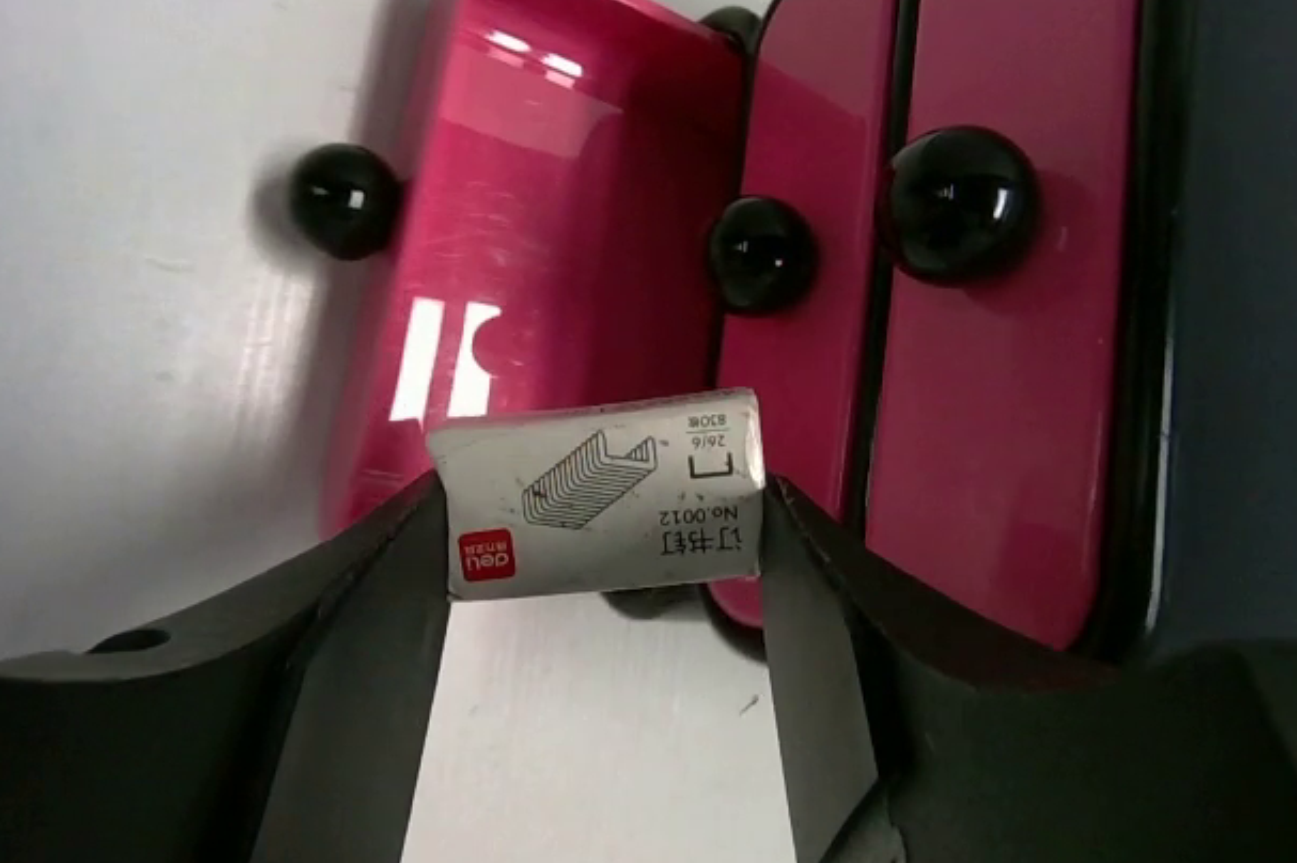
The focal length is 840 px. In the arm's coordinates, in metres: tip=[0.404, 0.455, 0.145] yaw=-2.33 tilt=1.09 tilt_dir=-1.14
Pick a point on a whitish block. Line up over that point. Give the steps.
Whitish block: pixel (582, 483)
Going straight down, the gripper lands at: (608, 492)
Offset right in the picture ≈ -0.012 m
Offset up in the picture ≈ 0.002 m
Picture right, in the arm's axes = (cos(yaw), sin(yaw)) = (cos(-2.33), sin(-2.33)) = (-0.688, -0.725)
Picture up, in the arm's axes = (-sin(yaw), cos(yaw)) = (0.725, -0.688)
Move = offset right × picture right + offset up × picture up = -0.012 × (-0.688, -0.725) + 0.002 × (0.725, -0.688) = (0.010, 0.007) m
Target = tip + move = (0.404, 0.455) + (0.010, 0.007) = (0.414, 0.462) m
Length of the move = √(0.010² + 0.007²) = 0.012 m
Lined up before moving (within 0.02 m)? 0.012 < 0.02, so yes
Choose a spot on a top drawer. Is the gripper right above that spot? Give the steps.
Top drawer: pixel (1028, 259)
Going straight down, the gripper lands at: (608, 492)
Offset right in the picture ≈ 0.060 m
Offset up in the picture ≈ 0.043 m
Picture right, in the arm's axes = (cos(yaw), sin(yaw)) = (cos(-2.33), sin(-2.33)) = (-0.688, -0.725)
Picture up, in the arm's axes = (-sin(yaw), cos(yaw)) = (0.725, -0.688)
Move = offset right × picture right + offset up × picture up = 0.060 × (-0.688, -0.725) + 0.043 × (0.725, -0.688) = (-0.010, -0.073) m
Target = tip + move = (0.404, 0.455) + (-0.010, -0.073) = (0.394, 0.382) m
Length of the move = √((-0.010)² + (-0.073)²) = 0.074 m
Lined up (within 0.02 m)? 0.074 ≥ 0.02, so no
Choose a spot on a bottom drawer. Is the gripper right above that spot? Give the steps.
Bottom drawer: pixel (539, 238)
Going straight down, the gripper lands at: (608, 492)
Offset right in the picture ≈ 0.043 m (measured in the arm's xy plane; from this camera angle, the point appears left of the landing spot)
Offset up in the picture ≈ 0.078 m
Picture right, in the arm's axes = (cos(yaw), sin(yaw)) = (cos(-2.33), sin(-2.33)) = (-0.688, -0.725)
Picture up, in the arm's axes = (-sin(yaw), cos(yaw)) = (0.725, -0.688)
Move = offset right × picture right + offset up × picture up = 0.043 × (-0.688, -0.725) + 0.078 × (0.725, -0.688) = (0.027, -0.085) m
Target = tip + move = (0.404, 0.455) + (0.027, -0.085) = (0.431, 0.370) m
Length of the move = √(0.027² + (-0.085)²) = 0.089 m
Lined up (within 0.02 m)? 0.089 ≥ 0.02, so no
